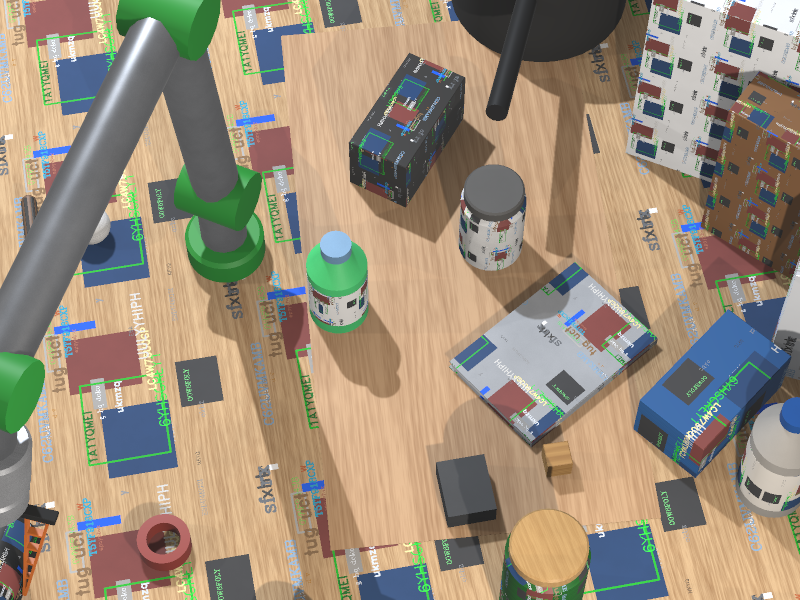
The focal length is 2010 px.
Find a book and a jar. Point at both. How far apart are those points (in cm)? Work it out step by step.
Book: pixel (553, 353), depth ≈ 198.5 cm
Jar: pixel (492, 217), depth ≈ 195.6 cm
Difference in the image plane ≈ 14.6 cm
Depth difference = 198.5 − 195.6 = 2.9 cm
Distance = √(difference in the image plane² + depth difference²) = √(14.6² + 2.9²) = 14.9 cm
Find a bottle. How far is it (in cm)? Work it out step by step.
Pixel: (337, 283)
Opposite edges: (307, 282), (367, 281)
Size in the image = √((367 − 307)² + (282 − 281)²) = 60 px
True size ≈ 5.8 cm
Depth = focal length × true size / size in the image = 2010 × 5.8 / 60 = 194.3 cm
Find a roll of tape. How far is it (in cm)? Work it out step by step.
Pixel: (160, 526)
Opposite edges: (164, 514), (164, 570)
Size in the image = 570 − 514 = 56 px
True size ≈ 5.3 cm
Depth = focal length × true size / size in the image = 2010 × 5.3 / 56 = 190.2 cm
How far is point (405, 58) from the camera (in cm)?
208.6
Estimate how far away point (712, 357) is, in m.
1.924
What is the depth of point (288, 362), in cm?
199.3
